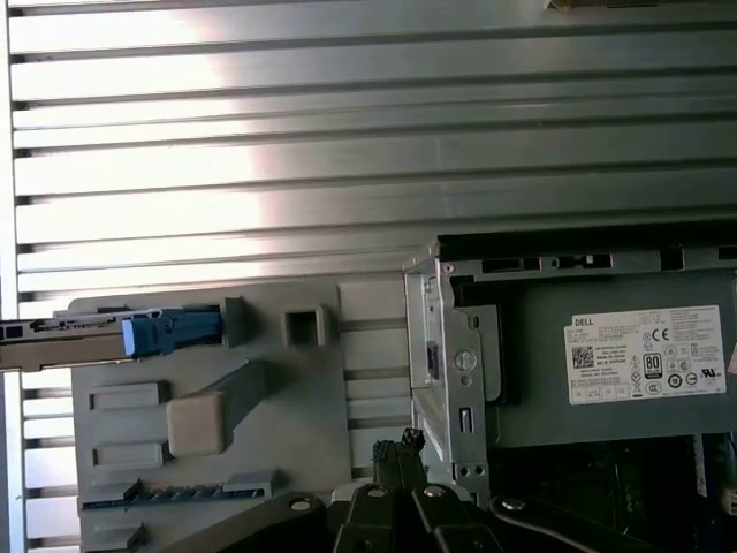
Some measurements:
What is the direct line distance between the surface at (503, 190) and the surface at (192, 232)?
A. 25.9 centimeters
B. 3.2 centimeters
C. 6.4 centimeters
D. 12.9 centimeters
A
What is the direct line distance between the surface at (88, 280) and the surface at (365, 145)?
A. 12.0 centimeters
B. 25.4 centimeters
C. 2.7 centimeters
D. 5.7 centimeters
B
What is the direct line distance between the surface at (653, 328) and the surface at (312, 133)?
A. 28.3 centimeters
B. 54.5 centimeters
A
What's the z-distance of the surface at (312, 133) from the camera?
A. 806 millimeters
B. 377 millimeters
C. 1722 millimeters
B
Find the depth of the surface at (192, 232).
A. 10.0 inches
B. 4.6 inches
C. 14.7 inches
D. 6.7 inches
C
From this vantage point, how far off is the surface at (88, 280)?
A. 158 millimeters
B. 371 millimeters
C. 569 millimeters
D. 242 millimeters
B
